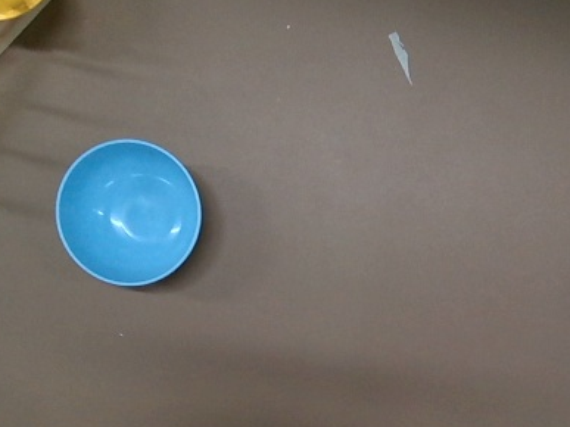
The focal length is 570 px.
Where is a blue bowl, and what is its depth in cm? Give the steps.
Position in the image: (130, 212)
Edge pixels: (56, 212), (201, 212)
Size in pixels = 201 - 56 = 145 px
Actual size ≈ 13.1 cm
Distance = focal length × actual size / size in pixels = 570 × 13.1 / 145 = 51.5 cm
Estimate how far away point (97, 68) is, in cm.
56.4
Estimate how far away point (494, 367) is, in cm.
58.1
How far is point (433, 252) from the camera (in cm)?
57.5
